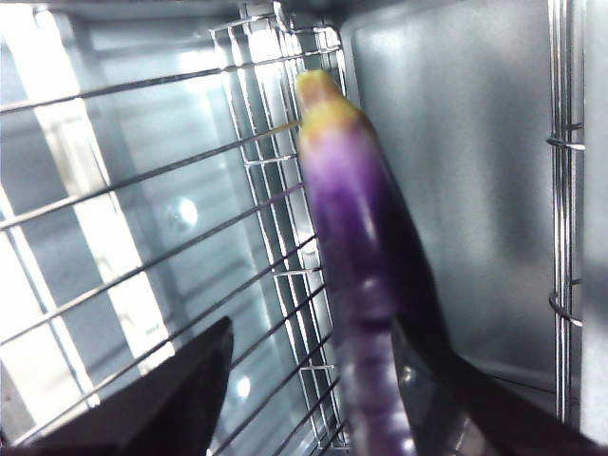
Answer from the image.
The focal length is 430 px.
(1) up/down in my cam frame to face the eggplant at (356, 237)
Solution: Move the hand up.
(2) Checking alignment with the eggplant at (356, 237): does the arm go left or right?
Solution: It's right for the eggplant at (356, 237).
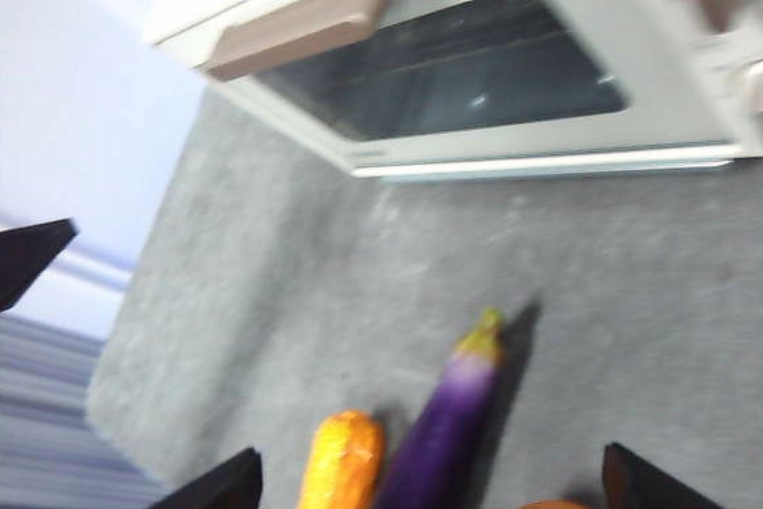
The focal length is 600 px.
(3) up/down in my cam frame to face the eggplant at (425, 502)
Solution: Move the hand down.
